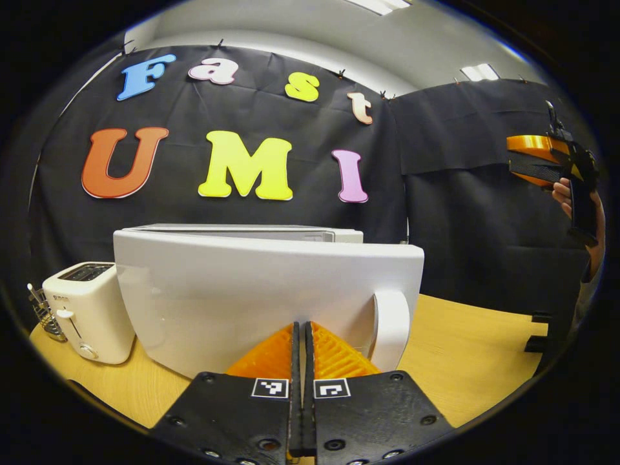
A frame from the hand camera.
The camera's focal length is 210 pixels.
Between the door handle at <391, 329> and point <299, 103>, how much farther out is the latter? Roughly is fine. Point <299, 103> is 68 cm farther back.
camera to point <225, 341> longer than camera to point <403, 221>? no
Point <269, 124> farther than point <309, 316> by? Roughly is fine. 58 cm.
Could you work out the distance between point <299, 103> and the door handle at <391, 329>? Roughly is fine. Straight line: 102 cm.
